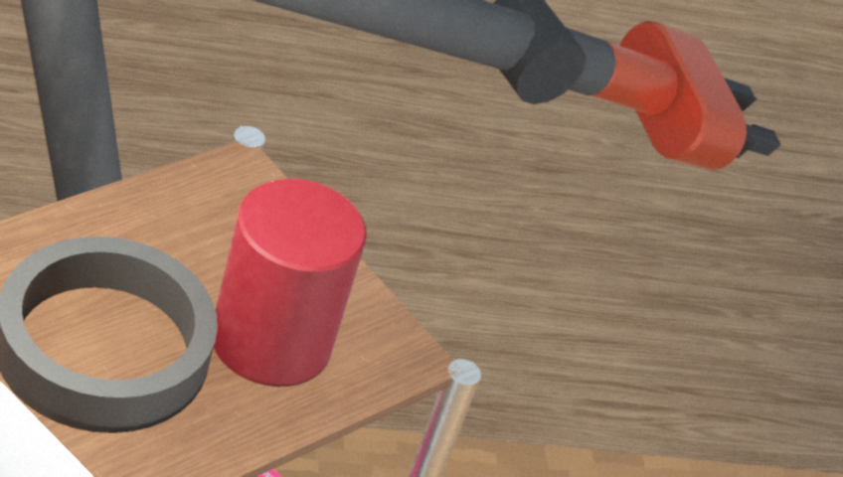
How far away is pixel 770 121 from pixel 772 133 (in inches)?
66.88

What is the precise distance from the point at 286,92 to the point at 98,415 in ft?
7.131

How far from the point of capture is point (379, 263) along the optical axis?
273.8 cm

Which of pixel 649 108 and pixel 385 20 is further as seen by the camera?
pixel 649 108

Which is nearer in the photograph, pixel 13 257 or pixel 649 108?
pixel 13 257

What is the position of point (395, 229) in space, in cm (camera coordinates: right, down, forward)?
(-3.9, -1.4, 279.8)

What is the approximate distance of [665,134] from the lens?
1.453m

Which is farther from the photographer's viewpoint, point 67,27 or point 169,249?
point 67,27

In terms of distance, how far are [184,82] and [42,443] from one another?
238.0cm

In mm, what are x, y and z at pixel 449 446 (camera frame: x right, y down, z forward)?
(14, 101, 921)

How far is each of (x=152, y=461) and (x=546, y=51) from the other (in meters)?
0.594

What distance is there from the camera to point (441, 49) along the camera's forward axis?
128.5cm

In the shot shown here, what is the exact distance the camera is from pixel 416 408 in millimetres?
2556

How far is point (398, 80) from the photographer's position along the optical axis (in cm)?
304.6

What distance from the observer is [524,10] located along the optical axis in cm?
134.5

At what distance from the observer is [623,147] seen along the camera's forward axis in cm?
306.2

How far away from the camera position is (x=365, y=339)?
2.928 feet
